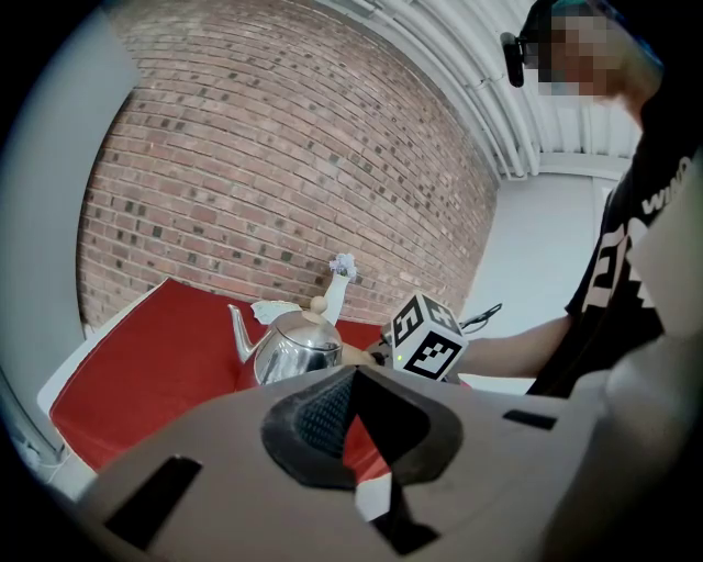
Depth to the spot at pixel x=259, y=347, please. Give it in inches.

approx. 8 inches

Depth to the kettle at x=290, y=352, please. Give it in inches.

approx. 7 inches

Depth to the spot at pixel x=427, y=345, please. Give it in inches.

approx. 6 inches

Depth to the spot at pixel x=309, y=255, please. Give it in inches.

approx. 28 inches

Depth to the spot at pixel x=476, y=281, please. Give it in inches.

approx. 59 inches

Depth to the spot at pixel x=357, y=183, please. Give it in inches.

approx. 28 inches

